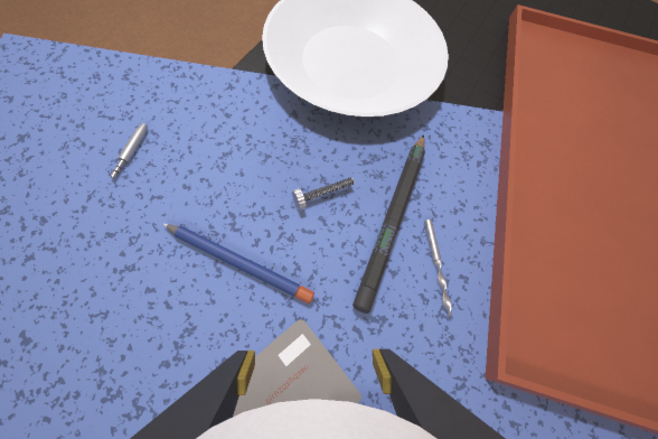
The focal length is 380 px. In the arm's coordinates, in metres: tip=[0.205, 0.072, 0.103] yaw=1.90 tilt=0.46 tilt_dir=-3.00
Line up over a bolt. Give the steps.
Bolt: pixel (319, 192)
Where the gripper would land: (299, 363)
Gap right in the picture ≈ 0.012 m
Gap up in the picture ≈ 0.104 m
Picture right, in the arm's axes = (cos(yaw), sin(yaw)) = (cos(1.90), sin(1.90)) = (-0.323, 0.946)
Picture up, in the arm's axes = (-sin(yaw), cos(yaw)) = (-0.946, -0.323)
Move = gap right × picture right + gap up × picture up = 0.012 × (-0.323, 0.946) + 0.104 × (-0.946, -0.323) = (-0.102, -0.022) m
Goal = tip + move = (0.205, 0.072) + (-0.102, -0.022) = (0.103, 0.050) m
Length of the move = √((-0.102)² + (-0.022)²) = 0.104 m
Lined up already (within 0.02 m)? 0.104 ≥ 0.02, so no
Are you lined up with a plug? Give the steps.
Plug: pixel (130, 148)
Where the gripper would land: (299, 363)
Gap right in the picture ≈ -0.116 m
Gap up in the picture ≈ 0.134 m
Picture right, in the arm's axes = (cos(yaw), sin(yaw)) = (cos(1.90), sin(1.90)) = (-0.323, 0.946)
Picture up, in the arm's axes = (-sin(yaw), cos(yaw)) = (-0.946, -0.323)
Move = gap right × picture right + gap up × picture up = -0.116 × (-0.323, 0.946) + 0.134 × (-0.946, -0.323) = (-0.089, -0.153) m
Goal = tip + move = (0.205, 0.072) + (-0.089, -0.153) = (0.116, -0.081) m
Length of the move = √((-0.089)² + (-0.153)²) = 0.177 m
Lined up (within 0.02 m)? 0.177 ≥ 0.02, so no
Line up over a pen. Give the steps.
Pen: pixel (242, 263)
Where the gripper would land: (299, 363)
Gap right in the picture ≈ -0.035 m
Gap up in the picture ≈ 0.055 m
Picture right, in the arm's axes = (cos(yaw), sin(yaw)) = (cos(1.90), sin(1.90)) = (-0.323, 0.946)
Picture up, in the arm's axes = (-sin(yaw), cos(yaw)) = (-0.946, -0.323)
Move = gap right × picture right + gap up × picture up = -0.035 × (-0.323, 0.946) + 0.055 × (-0.946, -0.323) = (-0.041, -0.051) m
Goal = tip + move = (0.205, 0.072) + (-0.041, -0.051) = (0.164, 0.021) m
Length of the move = √((-0.041)² + (-0.051)²) = 0.065 m
Lined up already (within 0.02 m)? 0.065 ≥ 0.02, so no
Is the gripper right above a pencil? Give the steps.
Pencil: pixel (389, 230)
Where the gripper would land: (299, 363)
Gap right in the picture ≈ 0.057 m
Gap up in the picture ≈ 0.078 m
Picture right, in the arm's axes = (cos(yaw), sin(yaw)) = (cos(1.90), sin(1.90)) = (-0.323, 0.946)
Picture up, in the arm's axes = (-sin(yaw), cos(yaw)) = (-0.946, -0.323)
Move = gap right × picture right + gap up × picture up = 0.057 × (-0.323, 0.946) + 0.078 × (-0.946, -0.323) = (-0.092, 0.029) m
Goal = tip + move = (0.205, 0.072) + (-0.092, 0.029) = (0.113, 0.101) m
Length of the move = √((-0.092)² + 0.029²) = 0.096 m
Lined up (within 0.02 m)? 0.096 ≥ 0.02, so no
